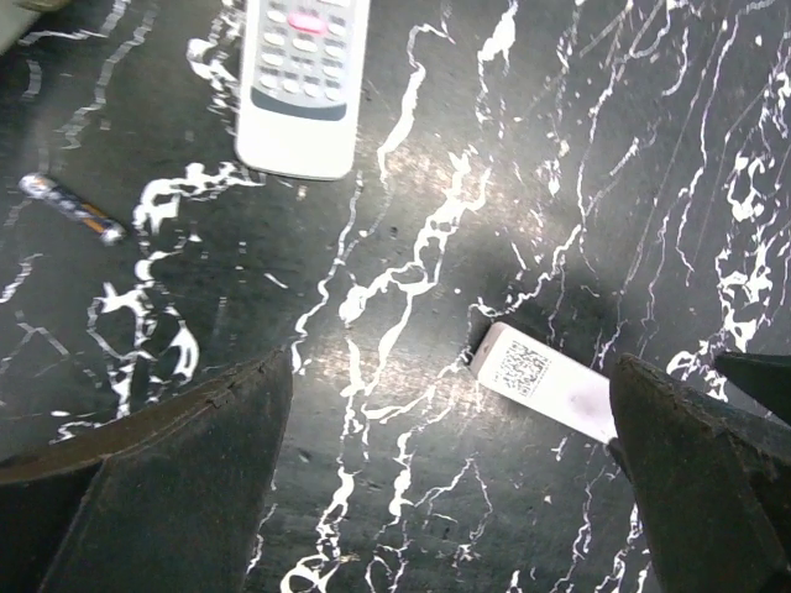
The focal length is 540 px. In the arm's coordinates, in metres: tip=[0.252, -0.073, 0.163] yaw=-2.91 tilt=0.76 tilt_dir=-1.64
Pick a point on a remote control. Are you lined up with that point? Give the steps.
Remote control: at (304, 33)
Going straight down, the gripper lands at: (377, 292)
Offset right in the image ~ -0.034 m
Offset up in the image ~ 0.124 m
Image right, in the arm's axes = (cos(yaw), sin(yaw)) = (cos(-2.91), sin(-2.91)) = (-0.973, -0.230)
Image up, in the arm's axes = (-sin(yaw), cos(yaw)) = (0.230, -0.973)
Move = offset right * image right + offset up * image up = -0.034 * (-0.973, -0.230) + 0.124 * (0.230, -0.973) = (0.062, -0.113) m
Target = tip + move = (0.252, -0.073) + (0.062, -0.113) = (0.314, -0.186) m
Distance to move = sqrt(0.062**2 + (-0.113)**2) = 0.129 m
Lined up (within 0.02 m)? 0.129 >= 0.02, so no
